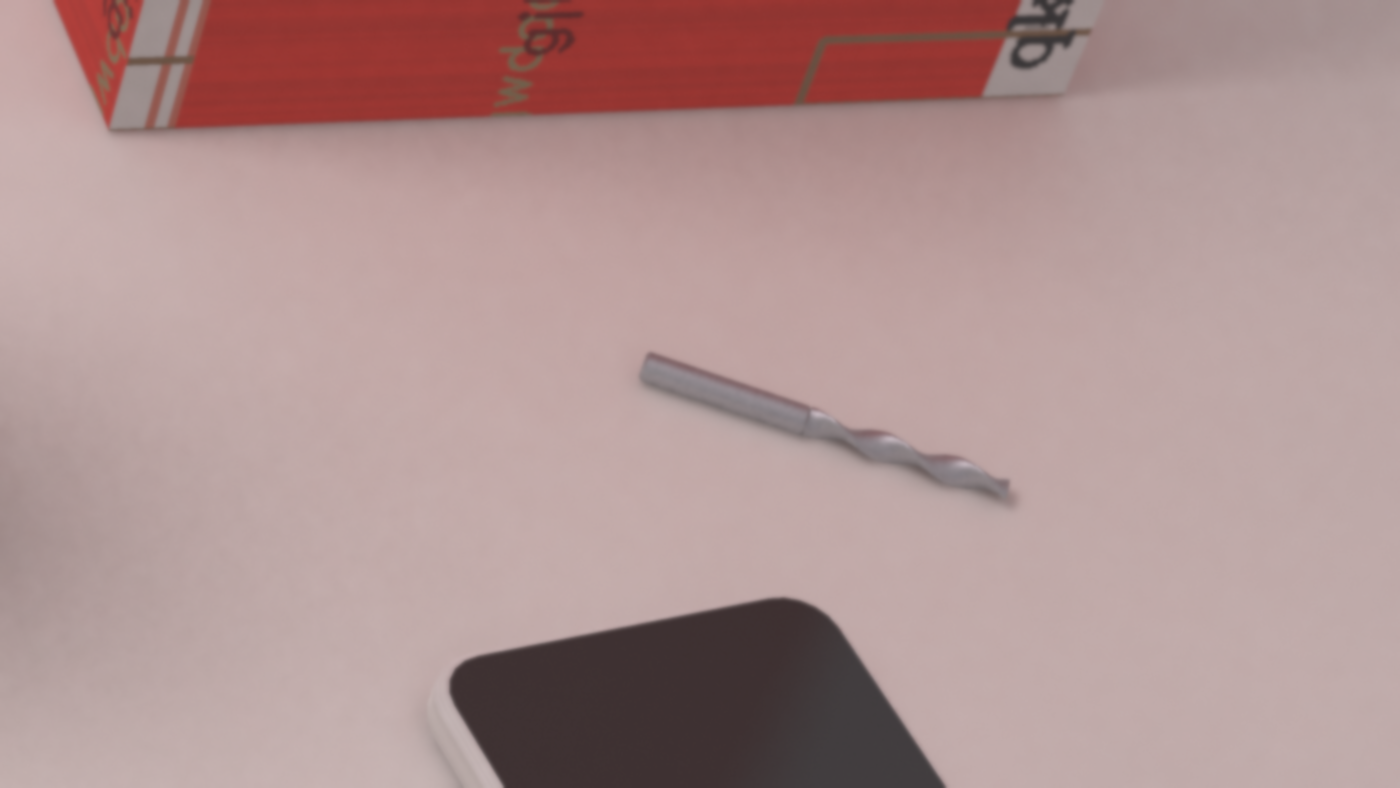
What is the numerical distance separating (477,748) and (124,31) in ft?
0.519

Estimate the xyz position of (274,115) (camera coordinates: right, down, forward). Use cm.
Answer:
(-7.5, -4.9, 90.0)

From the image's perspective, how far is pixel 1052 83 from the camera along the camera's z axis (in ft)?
3.186

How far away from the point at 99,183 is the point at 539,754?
14.6cm

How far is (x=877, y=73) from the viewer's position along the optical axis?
3.118 ft

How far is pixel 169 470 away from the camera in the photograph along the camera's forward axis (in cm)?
83.1

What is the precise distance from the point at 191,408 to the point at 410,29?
0.092 metres

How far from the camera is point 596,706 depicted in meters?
0.808

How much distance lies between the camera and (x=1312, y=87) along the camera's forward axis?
39.43 inches

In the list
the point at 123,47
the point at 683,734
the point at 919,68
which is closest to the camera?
the point at 683,734

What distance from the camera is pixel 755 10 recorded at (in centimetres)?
92.6

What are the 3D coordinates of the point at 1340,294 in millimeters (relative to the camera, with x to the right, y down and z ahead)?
(120, -19, 955)

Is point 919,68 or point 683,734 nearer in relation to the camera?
point 683,734

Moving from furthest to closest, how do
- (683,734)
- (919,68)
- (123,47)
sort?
(919,68) → (123,47) → (683,734)

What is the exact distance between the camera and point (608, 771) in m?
0.798

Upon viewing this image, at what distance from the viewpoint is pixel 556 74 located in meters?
0.919

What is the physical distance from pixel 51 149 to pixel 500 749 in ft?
0.503

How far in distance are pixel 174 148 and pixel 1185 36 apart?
0.220m

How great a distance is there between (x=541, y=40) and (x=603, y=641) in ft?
0.455

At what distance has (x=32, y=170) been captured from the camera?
34.46 inches

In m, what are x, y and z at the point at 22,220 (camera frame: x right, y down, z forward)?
(-0.115, -0.030, 0.865)

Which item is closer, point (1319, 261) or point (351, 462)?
point (351, 462)

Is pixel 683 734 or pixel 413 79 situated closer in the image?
pixel 683 734
